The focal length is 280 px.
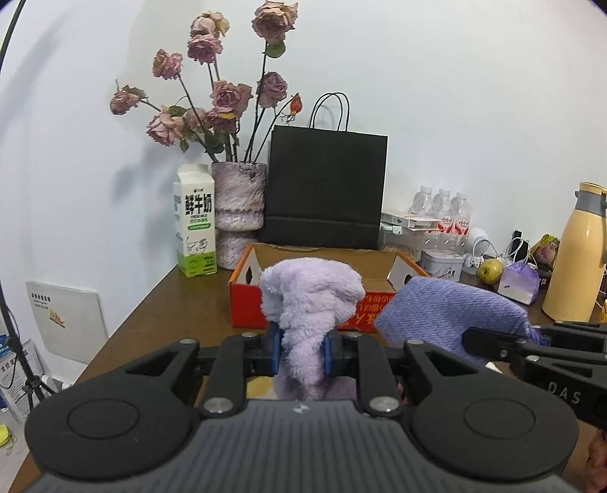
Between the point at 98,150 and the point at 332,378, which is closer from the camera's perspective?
the point at 332,378

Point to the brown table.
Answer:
[167,307]

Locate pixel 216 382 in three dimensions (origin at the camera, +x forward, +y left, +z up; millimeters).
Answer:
(69, 23, -35)

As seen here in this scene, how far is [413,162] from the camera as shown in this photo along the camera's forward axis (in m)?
0.699

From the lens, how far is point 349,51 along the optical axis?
60.2 cm

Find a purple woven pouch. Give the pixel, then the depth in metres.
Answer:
(448, 315), 0.192 metres

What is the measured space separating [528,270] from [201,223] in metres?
0.776

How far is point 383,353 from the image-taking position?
89 millimetres

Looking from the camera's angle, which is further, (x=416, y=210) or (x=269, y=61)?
(x=416, y=210)

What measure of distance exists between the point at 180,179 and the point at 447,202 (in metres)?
0.688

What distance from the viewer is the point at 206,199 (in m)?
0.549

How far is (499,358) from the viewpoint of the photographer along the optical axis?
161 millimetres

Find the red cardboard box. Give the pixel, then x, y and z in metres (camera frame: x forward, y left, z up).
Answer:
(247,307), at (0.391, 0.078, -0.078)

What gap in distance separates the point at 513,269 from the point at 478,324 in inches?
20.58

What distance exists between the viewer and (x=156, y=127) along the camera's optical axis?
418mm

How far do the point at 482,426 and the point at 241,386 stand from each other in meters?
0.060

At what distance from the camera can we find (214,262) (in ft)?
1.957

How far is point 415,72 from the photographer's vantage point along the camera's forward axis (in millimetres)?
622

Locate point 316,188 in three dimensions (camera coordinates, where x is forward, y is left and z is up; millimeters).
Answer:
(597, -30, 137)

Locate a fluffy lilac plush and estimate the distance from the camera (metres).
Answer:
[309,303], 0.118 metres

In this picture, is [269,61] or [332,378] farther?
[269,61]
